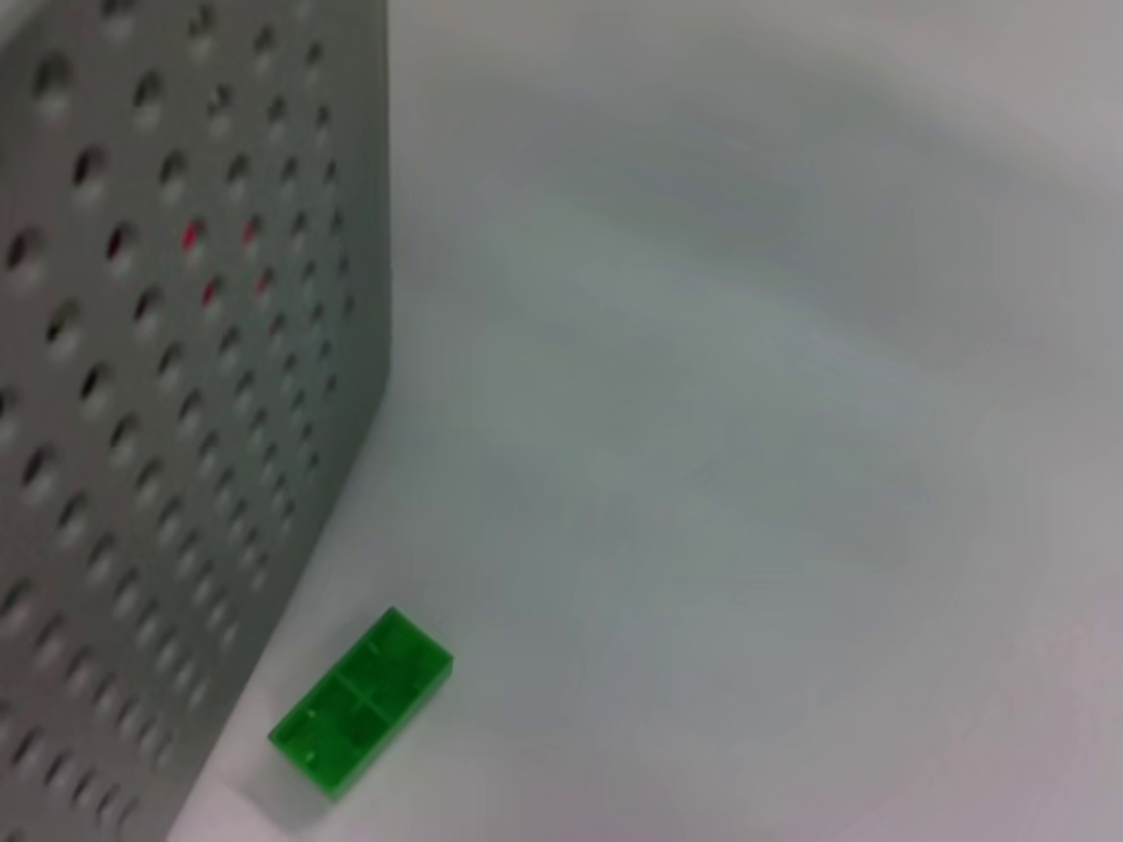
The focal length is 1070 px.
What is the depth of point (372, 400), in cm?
21.5
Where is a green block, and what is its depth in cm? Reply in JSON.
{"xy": [360, 700], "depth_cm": 19.2}
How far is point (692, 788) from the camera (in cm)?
19.9
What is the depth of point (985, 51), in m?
0.30
